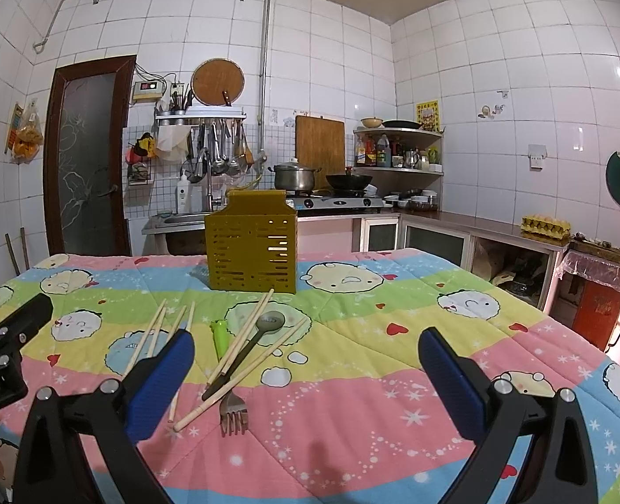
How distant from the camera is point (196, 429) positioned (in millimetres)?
164

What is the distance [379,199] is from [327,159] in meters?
0.571

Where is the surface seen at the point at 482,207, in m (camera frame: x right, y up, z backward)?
(1.280, 0.329, -1.701)

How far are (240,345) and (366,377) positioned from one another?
140mm

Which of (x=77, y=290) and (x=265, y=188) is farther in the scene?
(x=265, y=188)

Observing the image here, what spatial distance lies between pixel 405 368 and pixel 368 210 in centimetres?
152.5

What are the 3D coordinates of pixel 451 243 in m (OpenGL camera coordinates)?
(0.807, 0.049, -1.398)

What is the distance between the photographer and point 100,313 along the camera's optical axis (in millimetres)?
317

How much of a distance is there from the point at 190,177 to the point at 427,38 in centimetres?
234.6

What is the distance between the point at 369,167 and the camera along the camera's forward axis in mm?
2090

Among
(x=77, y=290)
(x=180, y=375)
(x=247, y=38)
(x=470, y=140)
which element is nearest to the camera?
(x=180, y=375)

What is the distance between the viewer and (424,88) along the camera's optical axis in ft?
6.319

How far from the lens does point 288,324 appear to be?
339 mm

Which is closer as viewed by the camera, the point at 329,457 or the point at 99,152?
the point at 329,457

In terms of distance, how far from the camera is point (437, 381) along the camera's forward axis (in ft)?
0.288

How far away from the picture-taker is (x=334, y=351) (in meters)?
0.280

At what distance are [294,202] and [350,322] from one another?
1167 millimetres

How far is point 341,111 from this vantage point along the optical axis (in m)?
2.005

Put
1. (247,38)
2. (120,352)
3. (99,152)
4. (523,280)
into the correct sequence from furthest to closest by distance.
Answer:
(247,38) → (99,152) → (523,280) → (120,352)

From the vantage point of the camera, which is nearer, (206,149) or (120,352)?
(120,352)

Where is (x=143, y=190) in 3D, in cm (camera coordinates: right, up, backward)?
(-105.5, 39.1, -146.1)

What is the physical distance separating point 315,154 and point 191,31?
1.364 meters

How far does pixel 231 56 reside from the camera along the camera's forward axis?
1.488 metres
